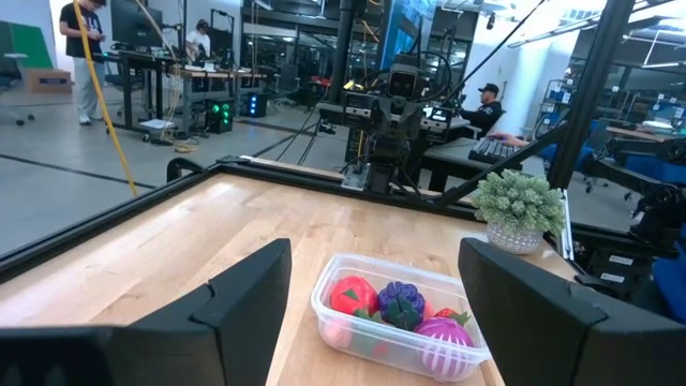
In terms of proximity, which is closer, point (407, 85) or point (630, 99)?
point (407, 85)

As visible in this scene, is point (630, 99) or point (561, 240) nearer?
point (561, 240)

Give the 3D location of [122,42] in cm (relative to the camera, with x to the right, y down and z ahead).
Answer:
(-229.4, -158.2, 352.6)

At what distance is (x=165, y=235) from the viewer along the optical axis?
49.0cm

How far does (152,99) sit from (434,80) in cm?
398.6

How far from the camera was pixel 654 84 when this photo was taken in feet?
13.258

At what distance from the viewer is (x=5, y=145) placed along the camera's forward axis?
296.9cm

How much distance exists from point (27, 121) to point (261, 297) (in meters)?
5.013

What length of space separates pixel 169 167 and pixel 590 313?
77.8 centimetres

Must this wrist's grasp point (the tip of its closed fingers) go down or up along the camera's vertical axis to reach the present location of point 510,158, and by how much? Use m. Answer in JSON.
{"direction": "up", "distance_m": 0.099}

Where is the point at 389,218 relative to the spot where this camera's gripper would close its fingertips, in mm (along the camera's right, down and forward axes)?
(77, 24, 580)

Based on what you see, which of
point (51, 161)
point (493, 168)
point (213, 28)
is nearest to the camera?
point (493, 168)

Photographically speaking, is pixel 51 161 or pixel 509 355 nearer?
pixel 509 355

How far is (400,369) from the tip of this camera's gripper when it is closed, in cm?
25.6

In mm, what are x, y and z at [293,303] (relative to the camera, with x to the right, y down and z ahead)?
(-60, 122, 391)

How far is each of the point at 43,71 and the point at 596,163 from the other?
5482 mm

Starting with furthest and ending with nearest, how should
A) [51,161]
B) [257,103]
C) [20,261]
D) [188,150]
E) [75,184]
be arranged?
[257,103]
[188,150]
[51,161]
[75,184]
[20,261]

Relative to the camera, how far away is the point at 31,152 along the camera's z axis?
2.895 meters

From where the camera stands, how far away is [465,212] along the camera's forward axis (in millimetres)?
746

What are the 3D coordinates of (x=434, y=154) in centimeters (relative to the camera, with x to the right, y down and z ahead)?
(27.8, -12.9, 108.6)

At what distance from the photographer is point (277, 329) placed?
9.2 centimetres

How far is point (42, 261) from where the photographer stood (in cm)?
38.7

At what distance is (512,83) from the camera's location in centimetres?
430.4

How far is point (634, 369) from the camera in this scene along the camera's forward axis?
49 mm

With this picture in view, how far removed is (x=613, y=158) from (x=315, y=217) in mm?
796

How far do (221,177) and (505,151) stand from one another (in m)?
0.855

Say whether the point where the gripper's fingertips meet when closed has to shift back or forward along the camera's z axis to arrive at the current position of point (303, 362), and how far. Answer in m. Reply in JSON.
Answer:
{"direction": "forward", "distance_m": 0.204}
